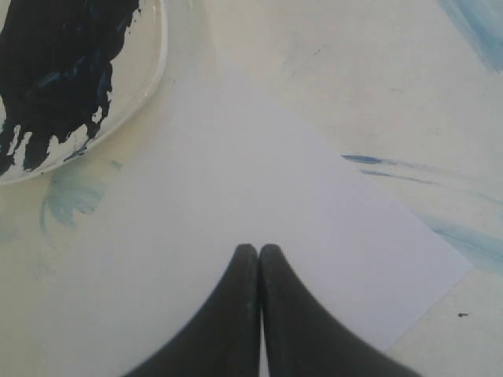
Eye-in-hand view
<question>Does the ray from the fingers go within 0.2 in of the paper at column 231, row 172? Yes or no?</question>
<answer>no</answer>
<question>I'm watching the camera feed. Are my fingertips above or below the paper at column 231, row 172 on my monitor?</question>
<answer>below</answer>
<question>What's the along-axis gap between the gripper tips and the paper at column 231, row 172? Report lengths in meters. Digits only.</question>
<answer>0.120</answer>
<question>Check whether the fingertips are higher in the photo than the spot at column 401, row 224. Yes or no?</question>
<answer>no</answer>
